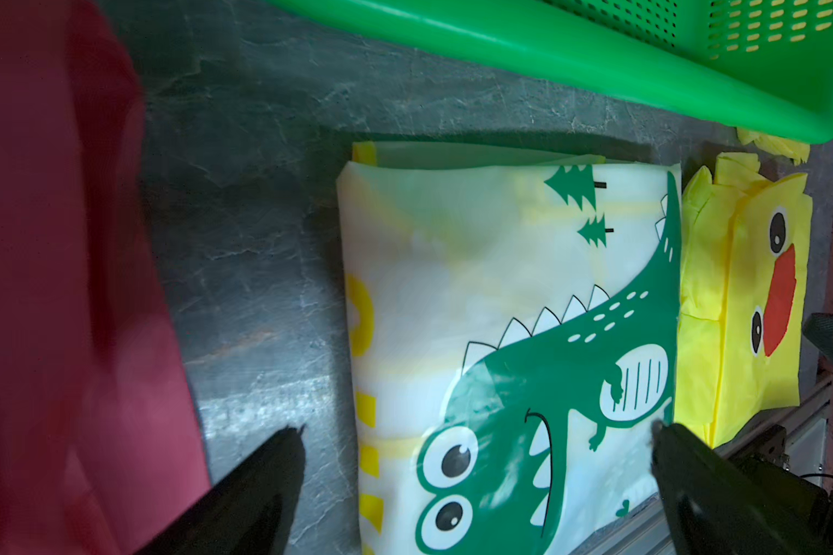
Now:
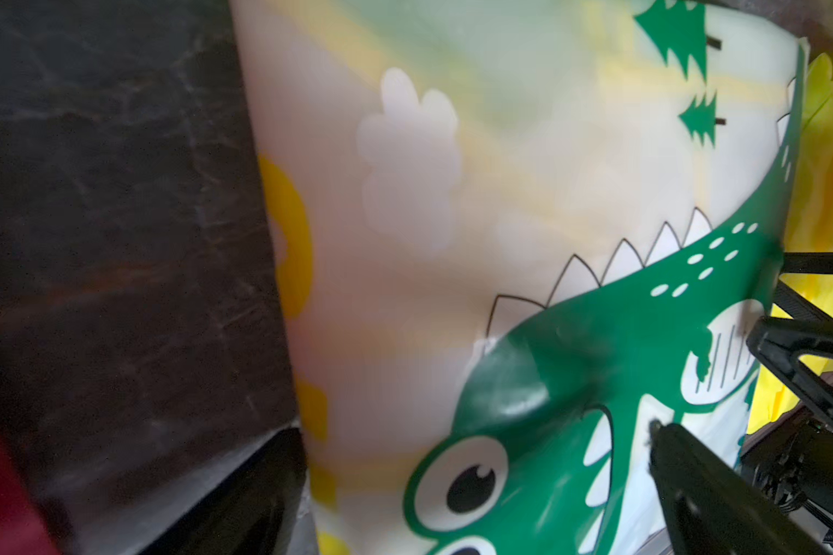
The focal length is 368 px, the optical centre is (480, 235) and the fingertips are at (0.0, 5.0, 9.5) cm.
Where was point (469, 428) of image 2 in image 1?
[454, 421]
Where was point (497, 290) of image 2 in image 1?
[469, 339]
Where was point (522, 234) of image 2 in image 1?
[482, 307]
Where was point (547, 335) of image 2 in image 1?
[499, 366]
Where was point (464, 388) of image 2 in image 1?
[450, 397]
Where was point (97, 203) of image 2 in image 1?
[254, 296]
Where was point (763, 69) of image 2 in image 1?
[640, 194]
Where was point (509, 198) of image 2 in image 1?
[474, 288]
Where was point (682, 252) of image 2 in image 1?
[588, 313]
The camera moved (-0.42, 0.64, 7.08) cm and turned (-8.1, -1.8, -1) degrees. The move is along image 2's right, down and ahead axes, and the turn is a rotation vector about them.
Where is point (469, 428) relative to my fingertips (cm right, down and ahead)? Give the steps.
In image 1: (454, 421)
Lens distortion: small, but non-square pixels can throw off triangulation
Depth ≈ 8.4 cm
Right of the camera ≈ -0.2 cm
Down from the camera ≈ 4.2 cm
From the fingertips = (right, down, depth) − fingertips = (-0.2, 4.2, 8.4) − (0.0, 5.0, 9.5) = (-0.2, -0.8, -1.1) cm
Between the fingers? maybe
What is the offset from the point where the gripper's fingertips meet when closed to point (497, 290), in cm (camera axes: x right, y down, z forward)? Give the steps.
In image 1: (469, 339)
Lens distortion: small
With the camera's turn undone = (469, 339) rotated by (8.1, 1.8, 1) degrees = (479, 284)
Shift in x = 479 − 497 = -18 px
Pixels from centre = 479 − 480 = -1 px
Depth = (focal length × move right − pixels from centre × move ahead) / shift = (368 × (-0.42) − (-1) × 7.08) / (-18) = (-154.56 − (-7.08)) / (-18) = -147.48 / (-18) = 8.2 cm
Right of the camera = (x − centre x) × depth / focal length = (497 − 480) × 8.2 / 368 = 0.4 cm
Down from the camera = (y − centre y) × depth / focal length = (290 − 235) × 8.2 / 368 = 1.2 cm
From the fingertips = (right, down, depth) − fingertips = (0.4, 1.2, 8.2) − (0.0, 5.0, 9.5) = (0.4, -3.8, -1.3) cm
Between the fingers? no
